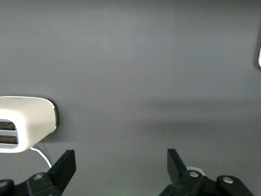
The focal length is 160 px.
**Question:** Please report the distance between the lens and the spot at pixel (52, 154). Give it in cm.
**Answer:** 61.9

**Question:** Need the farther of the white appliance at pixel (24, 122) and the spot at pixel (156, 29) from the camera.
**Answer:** spot at pixel (156, 29)

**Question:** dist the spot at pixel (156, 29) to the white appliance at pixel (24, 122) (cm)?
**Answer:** 46.4

